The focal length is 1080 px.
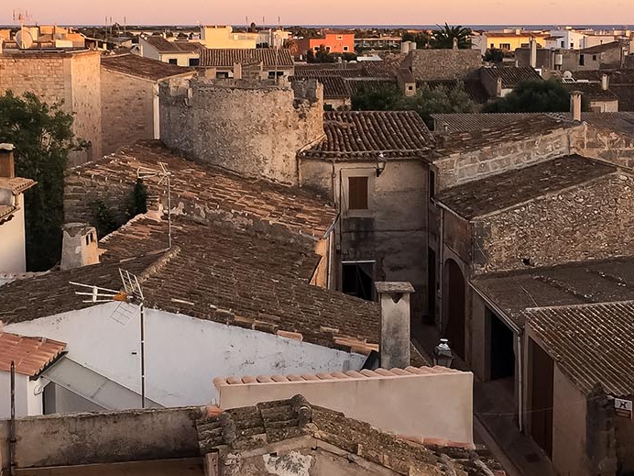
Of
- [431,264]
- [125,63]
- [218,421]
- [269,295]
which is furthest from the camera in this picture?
[125,63]

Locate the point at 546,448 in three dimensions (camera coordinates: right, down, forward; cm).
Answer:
(387, 354, 1817)

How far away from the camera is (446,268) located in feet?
81.1

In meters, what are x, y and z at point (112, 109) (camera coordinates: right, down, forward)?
(-6.69, -4.21, 35.35)

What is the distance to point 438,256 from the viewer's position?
25480 mm

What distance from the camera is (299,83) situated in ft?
128

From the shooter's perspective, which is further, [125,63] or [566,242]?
[125,63]

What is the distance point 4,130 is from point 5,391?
50.5 feet

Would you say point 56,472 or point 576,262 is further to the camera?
point 576,262

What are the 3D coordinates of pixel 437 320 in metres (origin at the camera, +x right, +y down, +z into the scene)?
(2.88, 1.95, 25.64)

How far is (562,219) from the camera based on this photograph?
22.1 metres

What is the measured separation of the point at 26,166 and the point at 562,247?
12369 mm

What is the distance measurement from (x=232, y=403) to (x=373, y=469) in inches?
91.3

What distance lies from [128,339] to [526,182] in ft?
43.9

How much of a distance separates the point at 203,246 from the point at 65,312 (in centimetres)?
577

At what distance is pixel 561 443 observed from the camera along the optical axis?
674 inches

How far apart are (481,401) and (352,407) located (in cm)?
1087

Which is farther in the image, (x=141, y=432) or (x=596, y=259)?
(x=596, y=259)

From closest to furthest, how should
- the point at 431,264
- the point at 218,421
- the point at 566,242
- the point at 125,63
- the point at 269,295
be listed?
the point at 218,421 < the point at 269,295 < the point at 566,242 < the point at 431,264 < the point at 125,63

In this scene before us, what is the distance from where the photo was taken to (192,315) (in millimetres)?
12748

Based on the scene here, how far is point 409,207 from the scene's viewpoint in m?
27.0

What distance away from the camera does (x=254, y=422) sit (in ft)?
27.0

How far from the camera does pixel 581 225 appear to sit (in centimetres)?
2231
